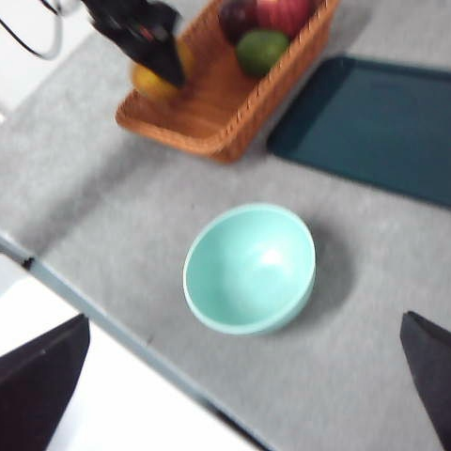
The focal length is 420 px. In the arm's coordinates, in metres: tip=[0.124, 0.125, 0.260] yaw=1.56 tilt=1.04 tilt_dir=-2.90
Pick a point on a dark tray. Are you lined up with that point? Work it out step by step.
Dark tray: pixel (407, 132)
Going straight down, the gripper lands at: (376, 448)
Error right in the picture: about 0.081 m
Error up in the picture: about 0.282 m
Picture right, in the arm's axes = (cos(yaw), sin(yaw)) = (cos(1.56), sin(1.56)) = (0.011, 1.000)
Picture up, in the arm's axes = (-sin(yaw), cos(yaw)) = (-1.000, 0.011)
Move = error right * picture right + error up * picture up = 0.081 * (0.011, 1.000) + 0.282 * (-1.000, 0.011) = (-0.281, 0.084) m
Goal = tip + move = (0.124, 0.125) + (-0.281, 0.084) = (-0.157, 0.209) m
Length of the move = sqrt((-0.281)^2 + 0.084^2) = 0.293 m
Lined up (within 0.02 m)? 0.293 >= 0.02, so no
